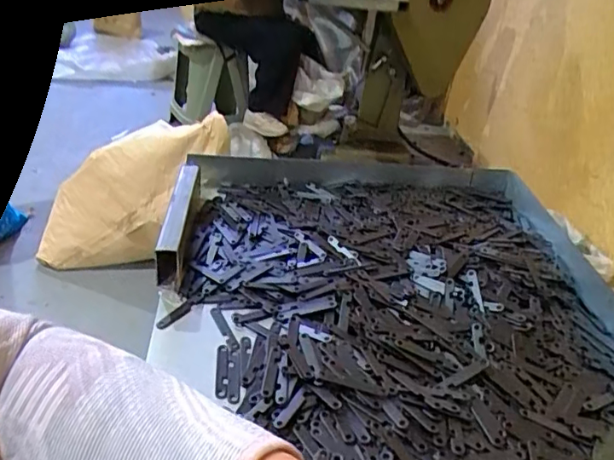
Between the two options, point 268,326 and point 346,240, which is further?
point 346,240

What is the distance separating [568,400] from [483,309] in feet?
0.327

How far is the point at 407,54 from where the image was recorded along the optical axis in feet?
7.184

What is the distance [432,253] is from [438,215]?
0.088 m

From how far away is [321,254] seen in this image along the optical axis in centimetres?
54.3

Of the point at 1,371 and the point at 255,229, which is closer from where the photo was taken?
the point at 1,371

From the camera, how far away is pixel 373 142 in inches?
99.75

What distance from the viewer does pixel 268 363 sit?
16.70 inches

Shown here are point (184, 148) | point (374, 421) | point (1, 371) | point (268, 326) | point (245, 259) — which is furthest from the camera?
point (184, 148)

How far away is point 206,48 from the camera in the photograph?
234.8cm

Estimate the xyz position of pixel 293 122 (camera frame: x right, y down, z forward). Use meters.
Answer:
(-0.060, -0.490, 2.559)

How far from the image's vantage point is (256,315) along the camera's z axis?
478mm

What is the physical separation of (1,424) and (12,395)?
14 mm

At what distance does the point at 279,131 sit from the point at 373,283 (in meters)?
2.035

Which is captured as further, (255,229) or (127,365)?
(255,229)

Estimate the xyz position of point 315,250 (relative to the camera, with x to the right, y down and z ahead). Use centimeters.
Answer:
(0.9, 2.0, 54.9)

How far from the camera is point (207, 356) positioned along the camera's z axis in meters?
0.439

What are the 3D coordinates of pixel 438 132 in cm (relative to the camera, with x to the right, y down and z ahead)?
(67.2, -49.8, 287.5)

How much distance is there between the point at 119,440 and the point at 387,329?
0.811ft

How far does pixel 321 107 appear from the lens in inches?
98.46

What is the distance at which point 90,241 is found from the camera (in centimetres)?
172.1

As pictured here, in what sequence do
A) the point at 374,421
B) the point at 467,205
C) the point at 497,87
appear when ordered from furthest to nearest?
the point at 497,87
the point at 467,205
the point at 374,421

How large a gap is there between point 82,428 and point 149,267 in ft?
4.896
